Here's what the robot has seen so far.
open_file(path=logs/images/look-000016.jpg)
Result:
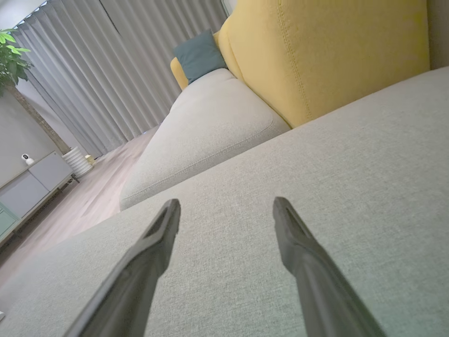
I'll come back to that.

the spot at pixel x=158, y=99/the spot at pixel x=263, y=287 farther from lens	The spot at pixel x=158, y=99
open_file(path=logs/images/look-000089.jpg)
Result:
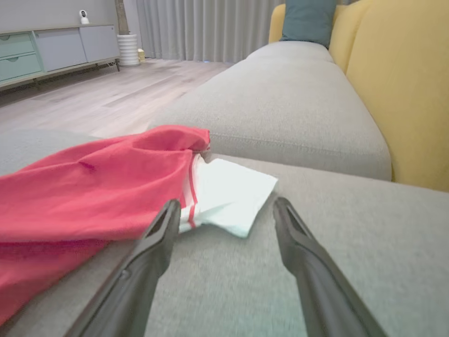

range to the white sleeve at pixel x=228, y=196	215 mm
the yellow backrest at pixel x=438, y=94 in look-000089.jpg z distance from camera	382 mm
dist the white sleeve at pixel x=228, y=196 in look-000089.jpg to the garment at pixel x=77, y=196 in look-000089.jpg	129 mm
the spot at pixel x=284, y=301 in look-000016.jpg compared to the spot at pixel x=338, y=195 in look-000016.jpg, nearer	The spot at pixel x=284, y=301 in look-000016.jpg
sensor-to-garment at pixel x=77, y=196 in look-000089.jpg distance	190 mm
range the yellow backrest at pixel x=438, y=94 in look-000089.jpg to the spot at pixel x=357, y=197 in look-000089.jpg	298 mm
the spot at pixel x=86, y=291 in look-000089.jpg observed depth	147 mm
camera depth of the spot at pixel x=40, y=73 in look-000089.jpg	1963 mm
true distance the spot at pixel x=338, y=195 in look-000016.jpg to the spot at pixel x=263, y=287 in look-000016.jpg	117 mm
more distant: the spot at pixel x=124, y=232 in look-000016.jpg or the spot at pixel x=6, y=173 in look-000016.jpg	The spot at pixel x=6, y=173 in look-000016.jpg
